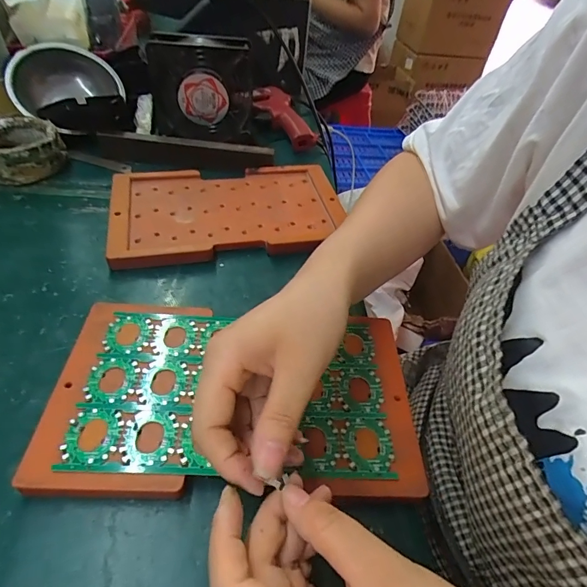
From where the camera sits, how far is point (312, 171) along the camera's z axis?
0.486 meters

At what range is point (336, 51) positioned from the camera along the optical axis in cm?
132.4

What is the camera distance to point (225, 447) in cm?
19.2

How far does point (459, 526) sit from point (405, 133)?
4.552ft

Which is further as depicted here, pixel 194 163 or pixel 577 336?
pixel 194 163

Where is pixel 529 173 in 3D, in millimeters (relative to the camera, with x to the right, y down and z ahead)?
(145, -74, 248)

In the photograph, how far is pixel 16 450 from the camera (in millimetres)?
250

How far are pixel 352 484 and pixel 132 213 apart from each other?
0.320 m

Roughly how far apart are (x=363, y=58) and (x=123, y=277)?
4.257 ft

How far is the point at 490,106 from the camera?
0.913 ft

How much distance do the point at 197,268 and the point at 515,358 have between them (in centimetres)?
27.6

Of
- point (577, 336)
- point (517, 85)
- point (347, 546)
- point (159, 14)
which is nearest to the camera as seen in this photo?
point (347, 546)

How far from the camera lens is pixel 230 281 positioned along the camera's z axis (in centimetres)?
37.1

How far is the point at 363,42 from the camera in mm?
1344

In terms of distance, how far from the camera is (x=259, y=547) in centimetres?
17.6

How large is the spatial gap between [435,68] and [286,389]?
8.993 feet

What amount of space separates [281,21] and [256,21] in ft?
0.138

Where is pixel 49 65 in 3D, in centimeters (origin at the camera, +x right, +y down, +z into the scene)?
(-29.8, -27.9, 49.3)

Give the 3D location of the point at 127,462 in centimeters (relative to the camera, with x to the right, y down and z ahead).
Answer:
(-9.8, 10.0, 23.8)

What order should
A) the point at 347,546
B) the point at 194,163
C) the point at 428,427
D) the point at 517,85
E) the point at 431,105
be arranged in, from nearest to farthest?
the point at 347,546 < the point at 517,85 < the point at 428,427 < the point at 194,163 < the point at 431,105

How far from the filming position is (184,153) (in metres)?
0.475

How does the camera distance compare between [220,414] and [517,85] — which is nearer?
[220,414]

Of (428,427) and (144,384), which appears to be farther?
(428,427)
